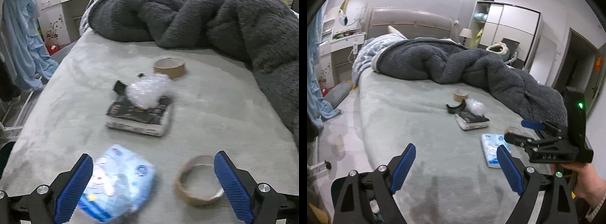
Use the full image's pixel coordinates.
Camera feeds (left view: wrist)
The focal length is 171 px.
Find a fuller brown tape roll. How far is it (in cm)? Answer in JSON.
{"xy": [169, 68], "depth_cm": 27.0}
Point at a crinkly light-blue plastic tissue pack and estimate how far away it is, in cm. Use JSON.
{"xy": [117, 189], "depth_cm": 13.6}
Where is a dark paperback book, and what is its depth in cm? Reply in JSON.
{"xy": [139, 115], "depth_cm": 19.5}
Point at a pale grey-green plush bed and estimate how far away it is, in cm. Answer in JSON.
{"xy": [223, 119], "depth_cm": 20.8}
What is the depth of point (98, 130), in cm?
20.8
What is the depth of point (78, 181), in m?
0.085
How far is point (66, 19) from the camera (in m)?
1.407
